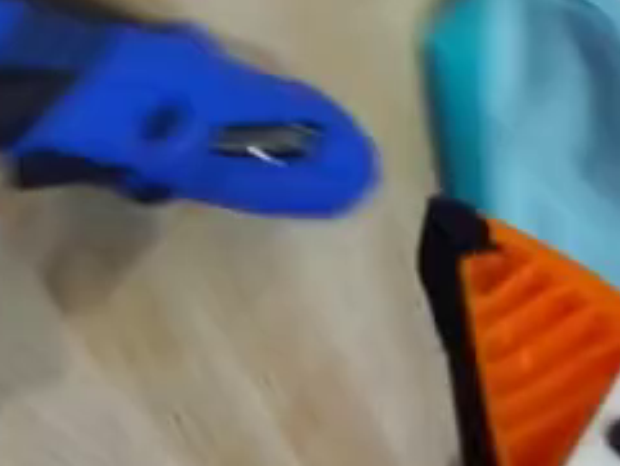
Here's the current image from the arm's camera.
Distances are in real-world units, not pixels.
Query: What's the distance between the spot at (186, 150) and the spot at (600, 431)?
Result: 15.4 cm.
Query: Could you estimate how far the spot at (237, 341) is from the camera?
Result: 36.9 cm.
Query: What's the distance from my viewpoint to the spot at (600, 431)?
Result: 13.4 cm.
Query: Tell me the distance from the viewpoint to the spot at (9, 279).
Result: 27.7 cm.
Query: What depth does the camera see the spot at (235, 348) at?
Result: 37.0 cm.
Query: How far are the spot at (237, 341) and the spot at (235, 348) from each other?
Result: 0.3 cm.
